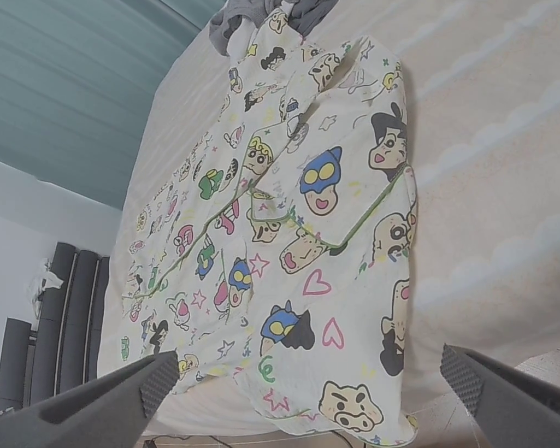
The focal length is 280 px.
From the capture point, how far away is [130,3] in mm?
1152

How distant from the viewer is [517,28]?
15.3 centimetres

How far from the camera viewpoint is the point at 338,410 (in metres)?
0.179

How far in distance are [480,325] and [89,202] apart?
2639 mm

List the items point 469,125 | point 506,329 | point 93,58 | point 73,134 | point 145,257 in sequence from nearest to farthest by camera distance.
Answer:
1. point 506,329
2. point 469,125
3. point 145,257
4. point 93,58
5. point 73,134

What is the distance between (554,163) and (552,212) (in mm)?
32

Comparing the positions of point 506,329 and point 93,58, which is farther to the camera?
point 93,58

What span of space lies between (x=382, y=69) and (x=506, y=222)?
18.4 cm

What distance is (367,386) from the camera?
16.9cm

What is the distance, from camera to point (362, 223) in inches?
8.18

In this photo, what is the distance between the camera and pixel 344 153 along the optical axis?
0.662ft

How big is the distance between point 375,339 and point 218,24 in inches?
27.41

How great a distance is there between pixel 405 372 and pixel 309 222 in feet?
0.445

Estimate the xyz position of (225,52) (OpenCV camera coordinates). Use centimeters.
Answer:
(-14.2, -42.8, 64.0)

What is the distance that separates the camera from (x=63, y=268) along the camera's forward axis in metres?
1.756

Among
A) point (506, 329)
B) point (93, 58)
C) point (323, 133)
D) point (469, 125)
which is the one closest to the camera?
point (506, 329)

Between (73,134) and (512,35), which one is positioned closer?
(512,35)

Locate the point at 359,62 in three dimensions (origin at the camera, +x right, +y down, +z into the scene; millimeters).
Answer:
(82, -170, 262)

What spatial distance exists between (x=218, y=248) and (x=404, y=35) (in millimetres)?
317

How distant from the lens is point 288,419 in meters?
0.222

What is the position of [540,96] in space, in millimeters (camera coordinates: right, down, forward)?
(176, -86, 134)

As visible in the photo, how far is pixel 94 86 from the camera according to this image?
58.20 inches

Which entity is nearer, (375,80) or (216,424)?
(375,80)
